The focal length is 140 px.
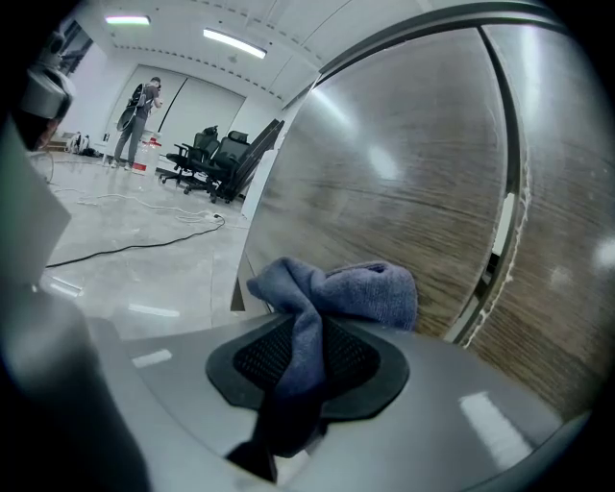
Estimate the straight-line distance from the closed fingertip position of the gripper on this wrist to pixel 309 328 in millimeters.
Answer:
19

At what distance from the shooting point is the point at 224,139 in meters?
1.72

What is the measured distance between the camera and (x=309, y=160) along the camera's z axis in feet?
0.58

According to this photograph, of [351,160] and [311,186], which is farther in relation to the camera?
[311,186]

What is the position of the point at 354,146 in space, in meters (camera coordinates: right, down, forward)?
(0.040, -0.093, 0.119)

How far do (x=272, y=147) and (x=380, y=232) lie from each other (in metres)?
2.68

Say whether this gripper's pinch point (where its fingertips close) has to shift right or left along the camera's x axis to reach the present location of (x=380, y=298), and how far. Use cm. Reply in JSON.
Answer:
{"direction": "right", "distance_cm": 5.0}

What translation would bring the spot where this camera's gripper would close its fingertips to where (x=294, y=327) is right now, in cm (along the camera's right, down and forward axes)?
(-0.5, 0.5, -1.5)

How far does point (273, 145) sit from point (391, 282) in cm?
271.7

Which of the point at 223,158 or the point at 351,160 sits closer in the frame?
the point at 351,160

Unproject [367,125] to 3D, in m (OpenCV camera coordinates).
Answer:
(0.053, -0.114, 0.110)

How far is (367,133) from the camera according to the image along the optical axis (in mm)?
109

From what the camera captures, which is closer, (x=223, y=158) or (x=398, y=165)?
(x=398, y=165)

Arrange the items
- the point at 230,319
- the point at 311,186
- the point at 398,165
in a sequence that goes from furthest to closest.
the point at 230,319 > the point at 311,186 > the point at 398,165

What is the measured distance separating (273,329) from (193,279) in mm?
520

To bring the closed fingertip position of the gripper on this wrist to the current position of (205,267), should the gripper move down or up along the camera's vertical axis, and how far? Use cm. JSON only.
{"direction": "down", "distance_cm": 4.2}

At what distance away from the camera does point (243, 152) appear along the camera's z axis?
1865mm

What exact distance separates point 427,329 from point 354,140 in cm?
15.9

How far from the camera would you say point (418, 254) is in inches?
2.61

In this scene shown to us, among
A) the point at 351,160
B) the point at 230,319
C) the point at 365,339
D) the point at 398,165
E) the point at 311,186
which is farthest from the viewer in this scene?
the point at 230,319

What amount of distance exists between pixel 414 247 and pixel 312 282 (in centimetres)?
7.0

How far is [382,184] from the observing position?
91 millimetres

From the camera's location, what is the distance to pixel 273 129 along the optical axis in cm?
202.3

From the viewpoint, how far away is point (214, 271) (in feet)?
1.66

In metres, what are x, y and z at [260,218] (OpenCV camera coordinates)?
(-0.104, -0.051, 0.279)

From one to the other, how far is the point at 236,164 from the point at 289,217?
6.969ft

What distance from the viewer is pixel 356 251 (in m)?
0.10
